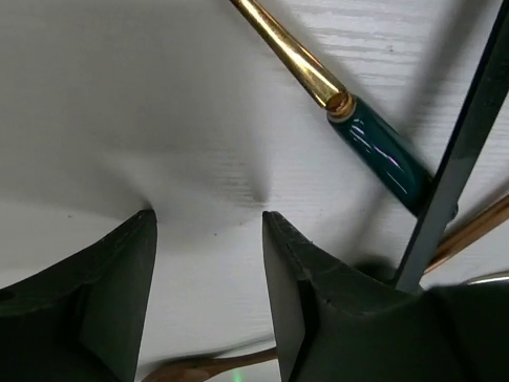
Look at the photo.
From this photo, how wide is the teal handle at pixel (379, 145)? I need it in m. 0.013
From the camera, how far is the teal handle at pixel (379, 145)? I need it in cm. 12.0
